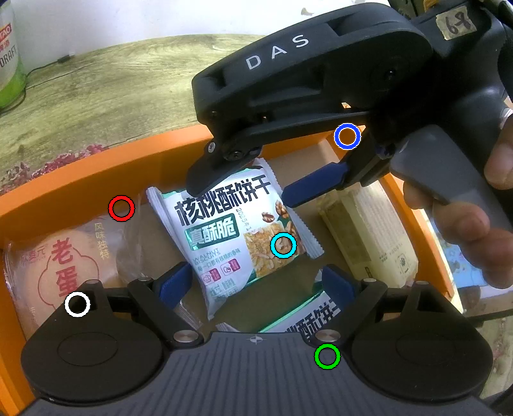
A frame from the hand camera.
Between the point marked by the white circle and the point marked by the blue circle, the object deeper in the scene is the point marked by the blue circle.
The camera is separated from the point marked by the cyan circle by 7.4 in.
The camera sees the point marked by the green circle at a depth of 2.0 in.
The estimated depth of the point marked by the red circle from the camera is 6.6 in.
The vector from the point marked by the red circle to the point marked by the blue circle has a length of 9.5 in.
